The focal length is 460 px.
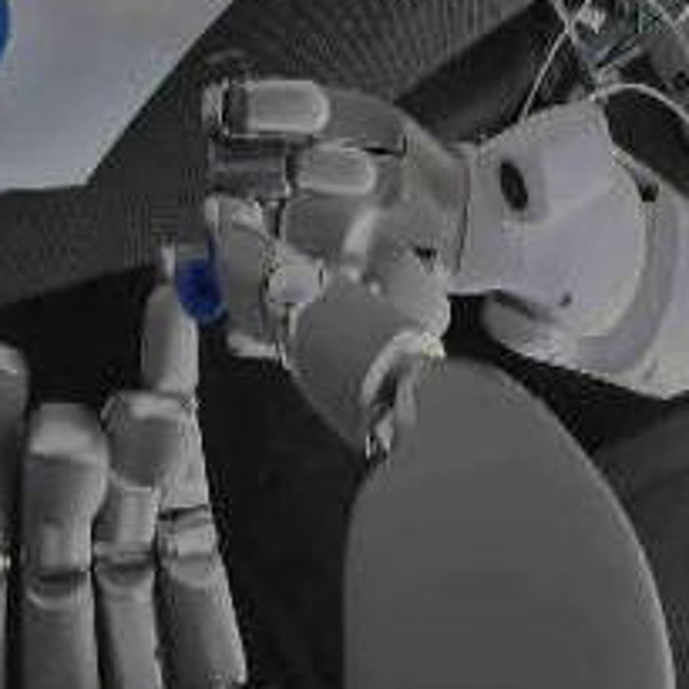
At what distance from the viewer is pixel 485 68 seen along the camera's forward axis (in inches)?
44.22

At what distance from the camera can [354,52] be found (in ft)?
1.241

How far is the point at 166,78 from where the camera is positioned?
0.237 meters

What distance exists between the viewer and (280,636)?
82.0cm

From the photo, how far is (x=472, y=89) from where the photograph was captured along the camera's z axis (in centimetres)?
116.0

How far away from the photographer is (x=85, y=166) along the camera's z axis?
24.9cm

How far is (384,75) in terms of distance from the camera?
482 millimetres

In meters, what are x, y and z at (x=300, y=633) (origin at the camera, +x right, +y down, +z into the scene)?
(-0.078, 0.482, 0.860)

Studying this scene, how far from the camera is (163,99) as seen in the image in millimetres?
255

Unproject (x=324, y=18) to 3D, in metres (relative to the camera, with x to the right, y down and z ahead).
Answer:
(-0.007, -0.185, 0.297)

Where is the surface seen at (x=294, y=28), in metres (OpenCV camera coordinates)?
(-0.027, -0.172, 0.284)

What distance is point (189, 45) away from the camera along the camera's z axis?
224mm
